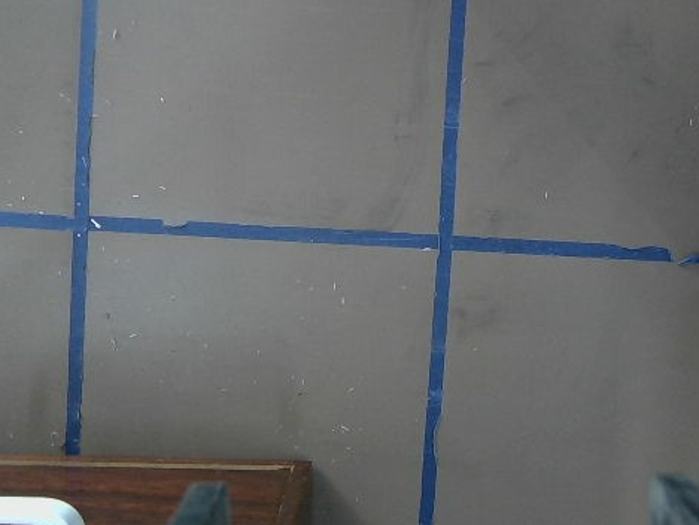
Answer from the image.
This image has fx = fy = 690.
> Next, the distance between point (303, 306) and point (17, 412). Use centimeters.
20.7 centimeters.
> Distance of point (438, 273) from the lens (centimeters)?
46.5 centimeters.
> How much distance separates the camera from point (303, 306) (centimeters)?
47.0 centimeters.
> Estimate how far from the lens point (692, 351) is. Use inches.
18.2 inches.
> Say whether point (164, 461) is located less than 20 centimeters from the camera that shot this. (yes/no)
No.
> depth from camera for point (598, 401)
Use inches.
18.5 inches.
